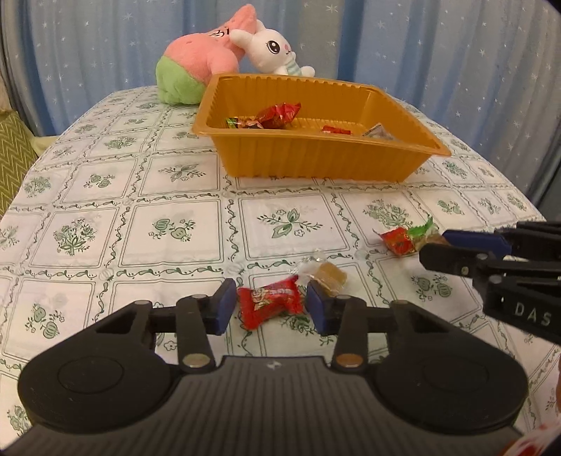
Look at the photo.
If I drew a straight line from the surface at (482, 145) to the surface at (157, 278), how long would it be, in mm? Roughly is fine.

1239 mm

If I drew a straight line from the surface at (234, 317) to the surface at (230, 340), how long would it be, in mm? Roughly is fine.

16 mm

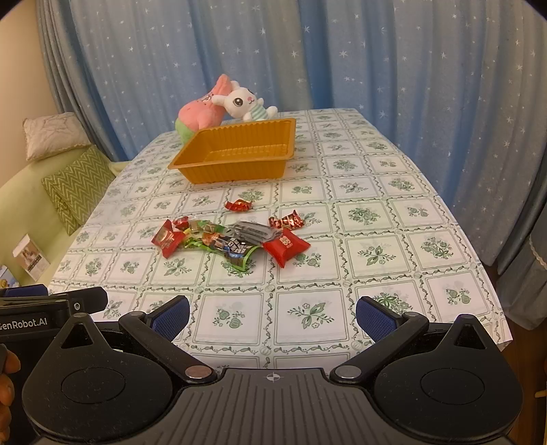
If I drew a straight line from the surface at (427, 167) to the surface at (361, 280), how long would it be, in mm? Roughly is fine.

881 mm

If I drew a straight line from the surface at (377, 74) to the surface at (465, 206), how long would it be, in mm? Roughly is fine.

798 mm

